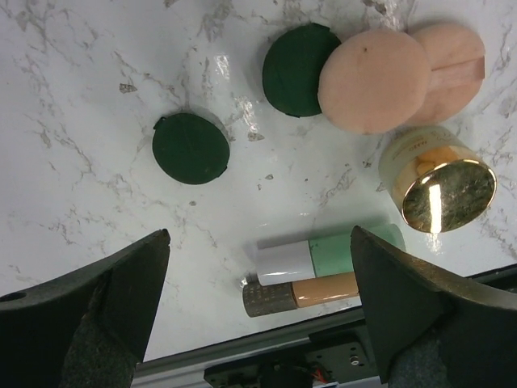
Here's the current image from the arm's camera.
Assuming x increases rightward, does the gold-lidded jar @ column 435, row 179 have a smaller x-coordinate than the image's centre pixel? no
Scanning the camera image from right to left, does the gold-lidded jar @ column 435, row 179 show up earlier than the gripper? yes
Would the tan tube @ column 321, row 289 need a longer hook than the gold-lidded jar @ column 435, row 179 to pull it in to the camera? yes
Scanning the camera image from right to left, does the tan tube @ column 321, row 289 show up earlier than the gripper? yes
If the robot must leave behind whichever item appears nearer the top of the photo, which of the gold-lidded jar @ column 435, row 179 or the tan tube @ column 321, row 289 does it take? the tan tube
